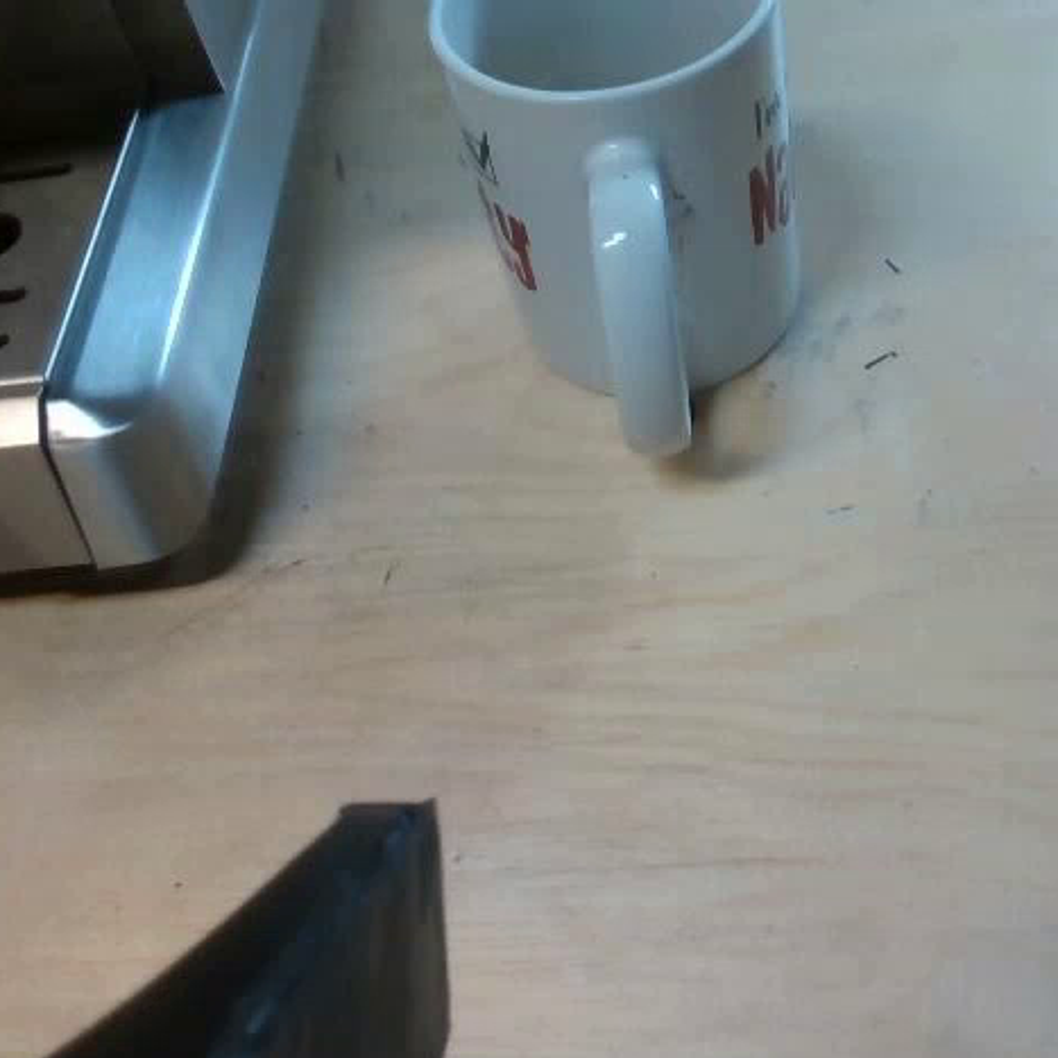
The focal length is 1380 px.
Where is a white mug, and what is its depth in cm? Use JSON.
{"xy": [635, 182], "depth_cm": 29.6}
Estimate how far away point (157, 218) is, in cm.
35.0
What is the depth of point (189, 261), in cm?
34.3
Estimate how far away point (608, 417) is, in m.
0.368
